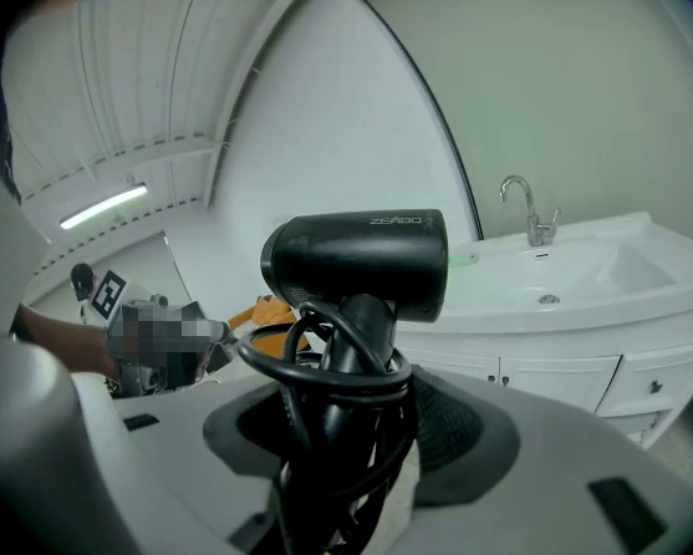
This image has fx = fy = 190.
Depth-wise, of point (455, 230) and the black hair dryer at (355, 261), the nearer is the black hair dryer at (355, 261).
Measured from the camera, the farther of point (260, 284) and point (479, 209) is point (260, 284).
From the camera, point (504, 365) is more distant than point (368, 219) by 22.8 centimeters.
The distance between the lens and point (223, 298) is 293.7 centimeters.
Point (321, 219) is at a depth of 12.2 centimeters.
